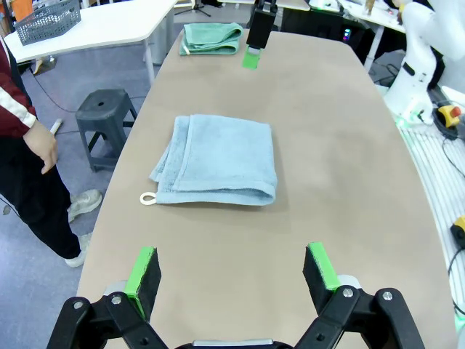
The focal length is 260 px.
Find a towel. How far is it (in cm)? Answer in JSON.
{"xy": [216, 159], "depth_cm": 45.4}
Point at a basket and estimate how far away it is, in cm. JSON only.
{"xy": [51, 21], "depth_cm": 85.4}
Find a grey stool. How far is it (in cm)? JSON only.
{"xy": [100, 114], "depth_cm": 121.9}
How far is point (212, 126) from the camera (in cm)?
49.5
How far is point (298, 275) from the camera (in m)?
0.340
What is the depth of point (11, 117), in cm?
44.4
